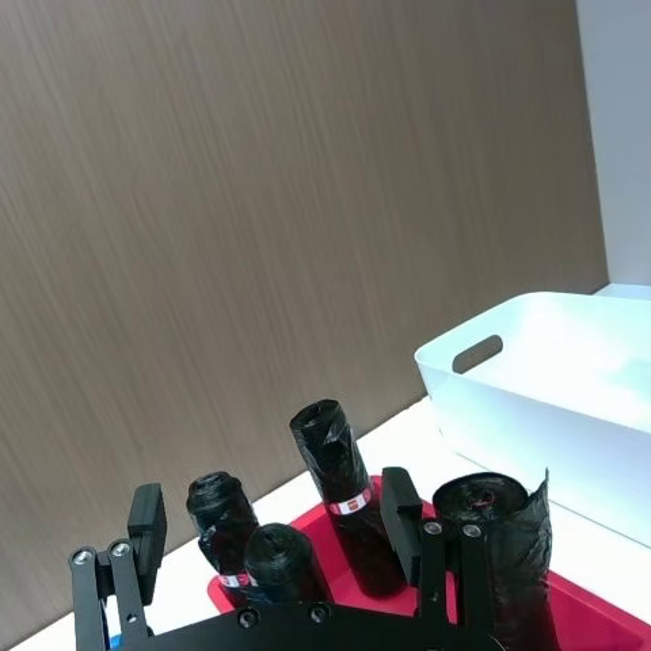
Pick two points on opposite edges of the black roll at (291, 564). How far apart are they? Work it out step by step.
Physical span ≈ 3.5 cm
Endpoints: (253, 580), (314, 556)
Span in the image = sqrt((314 - 253)^2 + (580 - 556)^2) = 66 px
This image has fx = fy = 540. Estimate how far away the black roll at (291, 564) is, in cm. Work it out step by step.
Depth = focal length * physical span / span in the image = 540 * 3.5 / 66 = 28.6 cm
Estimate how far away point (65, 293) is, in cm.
50.2
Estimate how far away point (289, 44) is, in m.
0.561
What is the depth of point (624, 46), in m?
0.693
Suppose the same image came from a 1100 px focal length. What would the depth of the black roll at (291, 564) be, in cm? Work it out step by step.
Depth = focal length * physical span / span in the image = 1100 * 3.5 / 66 = 58.3 cm
